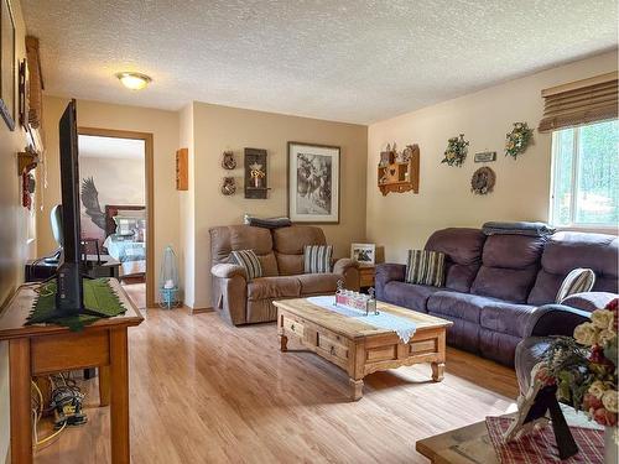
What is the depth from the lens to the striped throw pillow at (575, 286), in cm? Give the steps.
Edge pixels: (556, 294), (596, 278)
Real size parallel to the image plane ≈ 30.2 cm
Size in pixels = sqrt((596 - 556)^2 + (294 - 278)^2) = 43 px
Focal length ≈ 430 px
Distance from the camera = focal length * real size / size in pixels = 430 * 30.2 / 43 = 302.0 cm
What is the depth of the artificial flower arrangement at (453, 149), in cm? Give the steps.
Edge pixels: (461, 133), (451, 166)
Real size parallel to the image plane ≈ 37.6 cm
Size in pixels = sqrt((461 - 451)^2 + (166 - 133)^2) = 34 px
Distance from the camera = focal length * real size / size in pixels = 430 * 37.6 / 34 = 475.5 cm
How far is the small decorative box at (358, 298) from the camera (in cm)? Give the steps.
Edge pixels: (335, 293), (376, 303)
Real size parallel to the image plane ≈ 32.6 cm
Size in pixels = sqrt((376 - 335)^2 + (303 - 293)^2) = 42 px
Distance from the camera = focal length * real size / size in pixels = 430 * 32.6 / 42 = 333.8 cm
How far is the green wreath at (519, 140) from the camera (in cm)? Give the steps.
Edge pixels: (516, 122), (516, 158)
Real size parallel to the image plane ≈ 34.0 cm
Size in pixels = 158 - 122 = 36 px
Distance from the camera = focal length * real size / size in pixels = 430 * 34.0 / 36 = 406.1 cm
